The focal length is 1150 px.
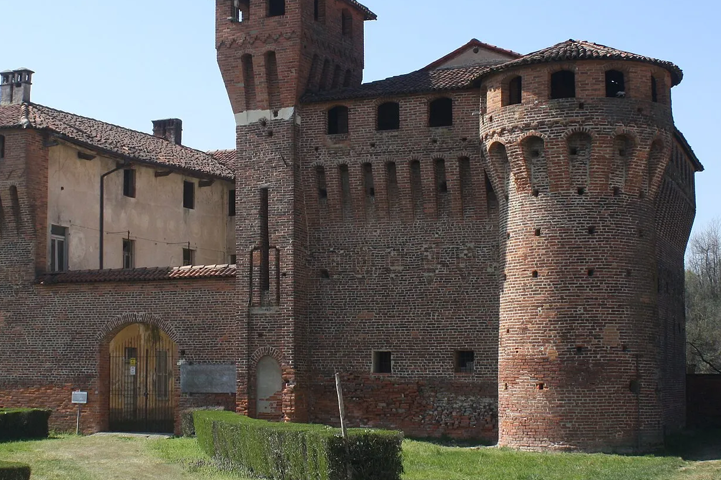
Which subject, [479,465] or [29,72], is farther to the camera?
[29,72]

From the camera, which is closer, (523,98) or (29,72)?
(523,98)

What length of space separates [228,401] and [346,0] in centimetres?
1112

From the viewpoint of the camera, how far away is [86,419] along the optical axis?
96.2 ft

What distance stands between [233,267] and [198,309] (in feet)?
4.53

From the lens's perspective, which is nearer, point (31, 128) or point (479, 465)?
point (479, 465)

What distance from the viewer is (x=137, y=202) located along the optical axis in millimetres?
34837

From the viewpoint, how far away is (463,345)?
2713 centimetres

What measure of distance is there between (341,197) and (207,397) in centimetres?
597

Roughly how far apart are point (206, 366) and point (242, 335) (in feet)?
4.18

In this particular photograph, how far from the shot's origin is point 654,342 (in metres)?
25.7

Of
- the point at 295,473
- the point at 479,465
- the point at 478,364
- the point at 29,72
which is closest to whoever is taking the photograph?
the point at 295,473

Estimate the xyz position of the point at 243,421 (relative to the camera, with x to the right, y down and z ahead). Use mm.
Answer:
(-2197, 3397, 21499)

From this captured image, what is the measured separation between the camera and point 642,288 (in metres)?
25.3

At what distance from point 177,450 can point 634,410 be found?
961 cm

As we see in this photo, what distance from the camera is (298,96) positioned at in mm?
28541

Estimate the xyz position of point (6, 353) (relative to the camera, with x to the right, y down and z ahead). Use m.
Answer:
(-9.45, 3.04, 30.23)

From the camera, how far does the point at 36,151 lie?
99.8ft

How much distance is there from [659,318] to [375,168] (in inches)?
294

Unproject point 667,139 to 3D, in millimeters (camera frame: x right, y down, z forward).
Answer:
(6694, -2212, 25636)

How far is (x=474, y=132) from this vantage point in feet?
88.8

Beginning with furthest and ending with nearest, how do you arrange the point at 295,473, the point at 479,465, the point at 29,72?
the point at 29,72, the point at 479,465, the point at 295,473

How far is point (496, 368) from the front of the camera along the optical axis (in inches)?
1058
